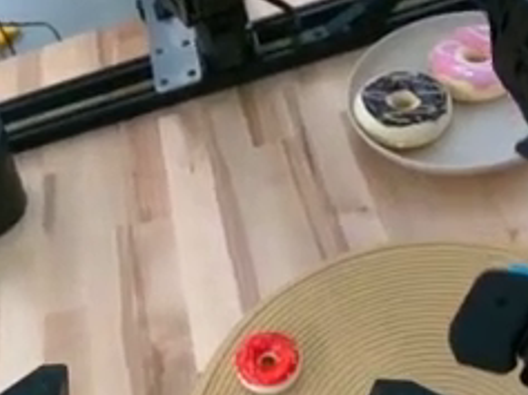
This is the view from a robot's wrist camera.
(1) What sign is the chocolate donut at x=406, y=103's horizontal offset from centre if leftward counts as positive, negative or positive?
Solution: negative
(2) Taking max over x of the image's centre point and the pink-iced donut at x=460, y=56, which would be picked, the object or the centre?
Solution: the object
